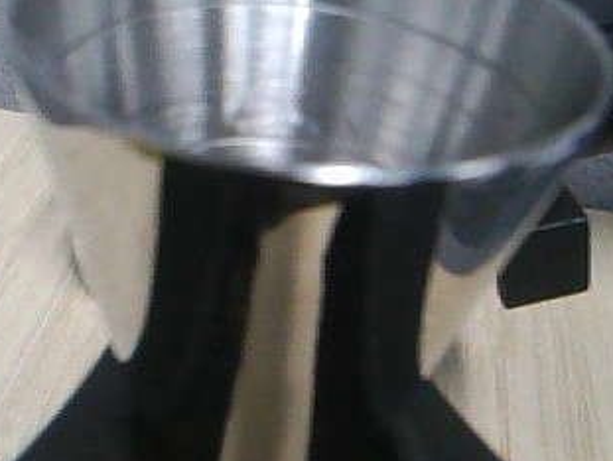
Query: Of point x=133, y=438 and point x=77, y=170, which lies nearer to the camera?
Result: point x=77, y=170
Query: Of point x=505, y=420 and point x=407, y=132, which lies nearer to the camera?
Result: point x=407, y=132
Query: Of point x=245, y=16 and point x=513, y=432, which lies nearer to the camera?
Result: point x=245, y=16
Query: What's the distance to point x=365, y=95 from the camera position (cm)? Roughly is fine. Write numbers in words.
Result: ten centimetres
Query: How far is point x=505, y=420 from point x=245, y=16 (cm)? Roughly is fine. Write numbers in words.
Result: eighteen centimetres
